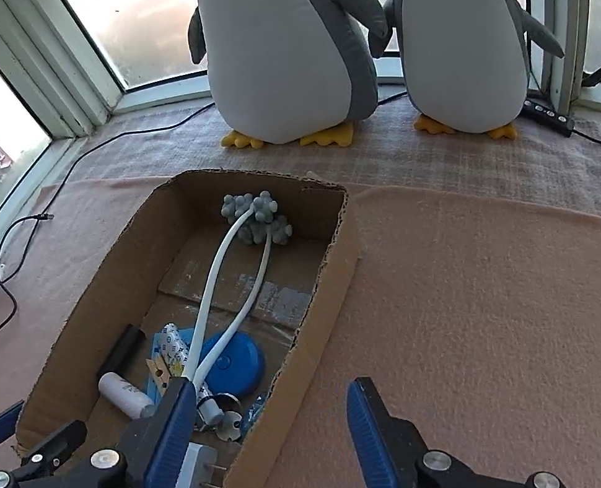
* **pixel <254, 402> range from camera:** 23.3cm
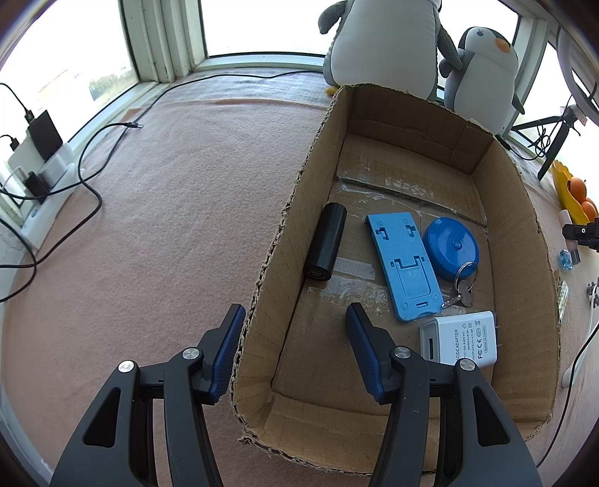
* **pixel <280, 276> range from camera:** 9.3cm
